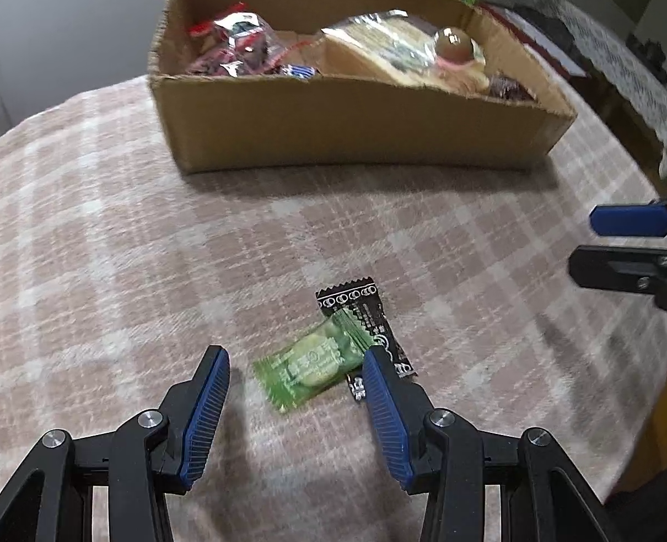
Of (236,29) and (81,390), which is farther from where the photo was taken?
(236,29)

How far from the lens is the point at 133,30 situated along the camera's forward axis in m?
0.421

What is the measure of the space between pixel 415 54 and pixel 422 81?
29 millimetres

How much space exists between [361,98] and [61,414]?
7.55 inches

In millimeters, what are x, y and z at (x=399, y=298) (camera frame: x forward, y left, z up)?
(157, -31, -13)

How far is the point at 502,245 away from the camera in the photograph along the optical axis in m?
0.183

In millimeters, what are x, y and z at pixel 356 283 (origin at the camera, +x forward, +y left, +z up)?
(154, -10, -5)

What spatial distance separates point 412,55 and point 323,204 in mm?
123

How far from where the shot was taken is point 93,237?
13.8 centimetres

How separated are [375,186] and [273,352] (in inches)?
4.10

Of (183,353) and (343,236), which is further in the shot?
(343,236)

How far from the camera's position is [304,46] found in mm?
218

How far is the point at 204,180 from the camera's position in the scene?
0.163 metres

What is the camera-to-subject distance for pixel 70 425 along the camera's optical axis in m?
0.102

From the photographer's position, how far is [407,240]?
17.1cm

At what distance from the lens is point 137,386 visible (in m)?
0.117

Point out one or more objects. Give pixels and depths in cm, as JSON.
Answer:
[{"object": "black packet", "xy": [372, 325], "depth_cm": 13.8}, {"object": "cardboard box", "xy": [358, 126], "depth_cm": 15.2}, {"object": "green packet", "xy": [311, 366], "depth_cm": 13.0}]
